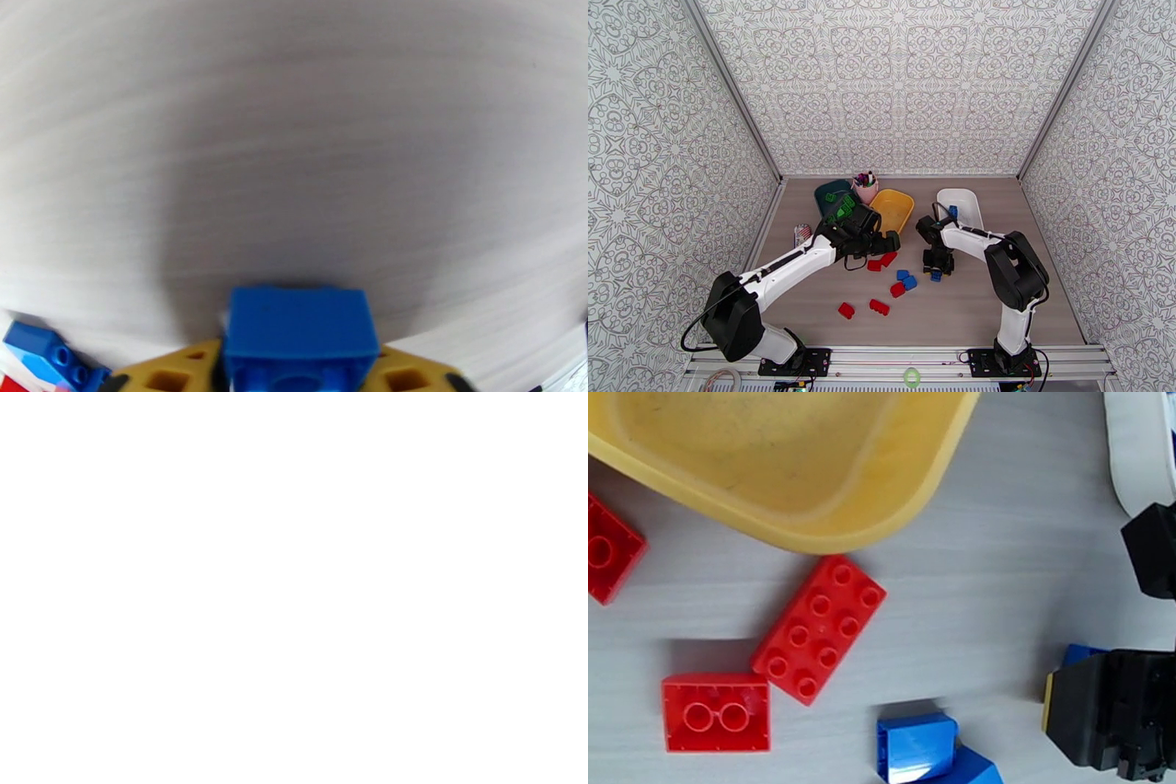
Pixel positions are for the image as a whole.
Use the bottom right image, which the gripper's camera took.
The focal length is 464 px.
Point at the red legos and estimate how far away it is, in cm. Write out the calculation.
Pixel: (817, 627)
Endpoints: (777, 685), (859, 569)
Span in pixels = √((859 - 777)² + (685 - 569)²) = 142 px
True span ≈ 6.3 cm
Distance from the camera = focal length · true span / span in pixels = 464 · 6.3 / 142 = 20.6 cm
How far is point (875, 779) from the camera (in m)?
0.24
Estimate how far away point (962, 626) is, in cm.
25.3
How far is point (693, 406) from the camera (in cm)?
18.2
